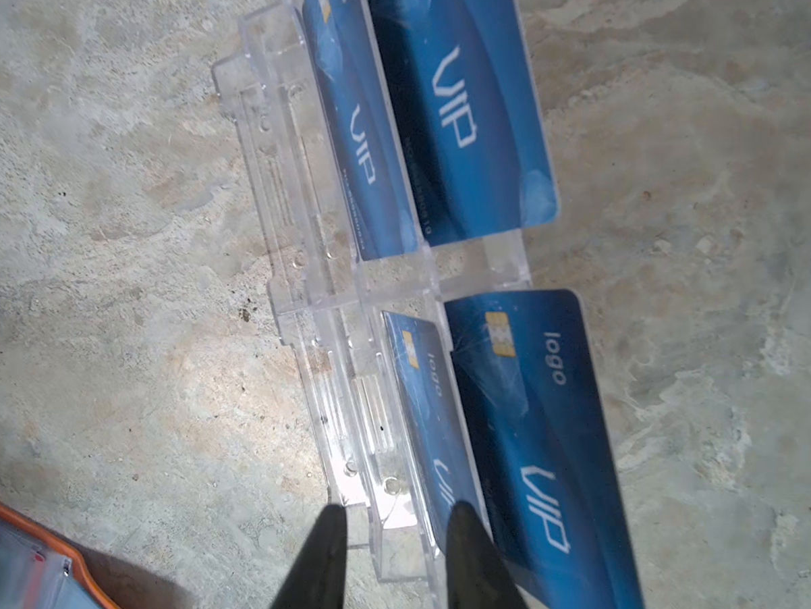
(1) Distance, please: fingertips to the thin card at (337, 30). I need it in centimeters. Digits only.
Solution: 12.3
